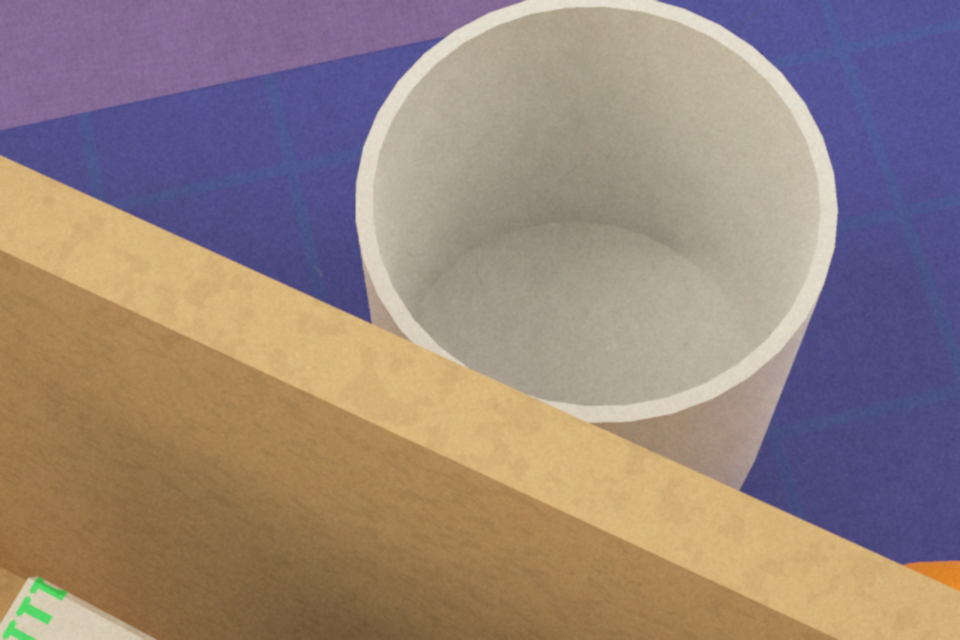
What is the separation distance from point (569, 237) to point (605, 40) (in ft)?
0.261

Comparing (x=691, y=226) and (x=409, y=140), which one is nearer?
(x=409, y=140)

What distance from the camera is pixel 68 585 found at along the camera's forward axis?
0.378m

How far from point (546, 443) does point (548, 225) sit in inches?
9.94

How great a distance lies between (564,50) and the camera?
0.363 metres

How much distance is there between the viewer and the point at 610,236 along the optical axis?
0.431 m

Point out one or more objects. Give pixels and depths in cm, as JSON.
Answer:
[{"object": "mug", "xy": [604, 220], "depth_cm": 43.0}]

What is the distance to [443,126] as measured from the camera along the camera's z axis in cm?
36.7

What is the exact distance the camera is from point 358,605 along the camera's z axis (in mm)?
262

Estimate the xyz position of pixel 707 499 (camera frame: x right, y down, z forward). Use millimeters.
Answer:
(22, 17, 180)

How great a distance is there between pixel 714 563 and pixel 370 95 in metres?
0.289

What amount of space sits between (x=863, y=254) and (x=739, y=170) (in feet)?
0.227

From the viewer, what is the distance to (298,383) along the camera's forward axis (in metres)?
0.185

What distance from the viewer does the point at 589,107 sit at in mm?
384

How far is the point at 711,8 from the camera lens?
1.510ft

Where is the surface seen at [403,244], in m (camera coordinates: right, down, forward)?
(-0.016, -0.016, 0.386)

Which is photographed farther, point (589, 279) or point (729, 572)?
point (589, 279)

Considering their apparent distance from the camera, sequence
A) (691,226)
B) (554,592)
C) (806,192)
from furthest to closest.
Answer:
(691,226)
(806,192)
(554,592)
